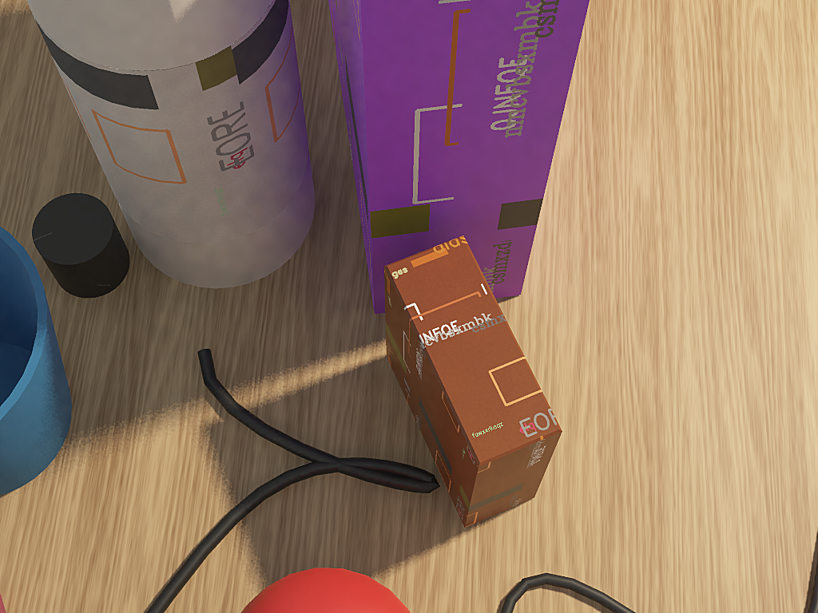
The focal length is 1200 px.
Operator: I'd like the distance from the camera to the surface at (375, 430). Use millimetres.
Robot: Maybe 454 mm.
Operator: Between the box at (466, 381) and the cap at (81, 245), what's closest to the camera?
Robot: The box, I think.
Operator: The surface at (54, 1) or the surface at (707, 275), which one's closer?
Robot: Closer: the surface at (54, 1)
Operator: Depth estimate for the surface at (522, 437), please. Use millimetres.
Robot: Depth: 367 mm.
